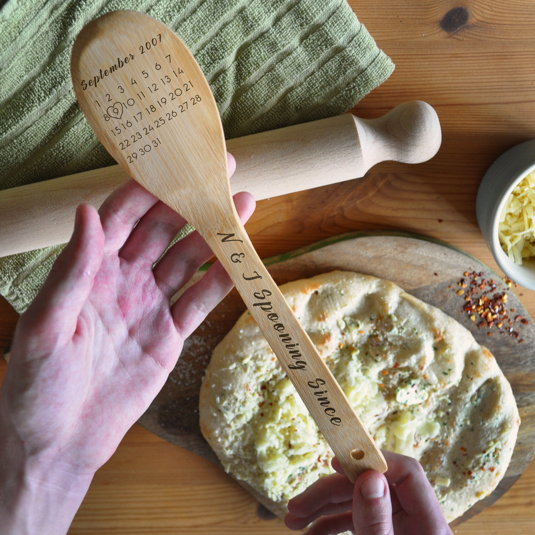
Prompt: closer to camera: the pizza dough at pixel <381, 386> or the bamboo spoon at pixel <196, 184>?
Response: bamboo spoon

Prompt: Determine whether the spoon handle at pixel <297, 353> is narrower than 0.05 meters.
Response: Yes

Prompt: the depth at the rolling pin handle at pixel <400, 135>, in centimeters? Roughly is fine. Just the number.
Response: 47

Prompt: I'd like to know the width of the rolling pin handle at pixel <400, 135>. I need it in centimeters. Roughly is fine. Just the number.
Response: 4

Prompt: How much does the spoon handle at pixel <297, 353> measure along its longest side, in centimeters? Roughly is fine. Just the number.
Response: 17

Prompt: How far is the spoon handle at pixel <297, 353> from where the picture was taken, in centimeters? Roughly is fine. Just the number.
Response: 42

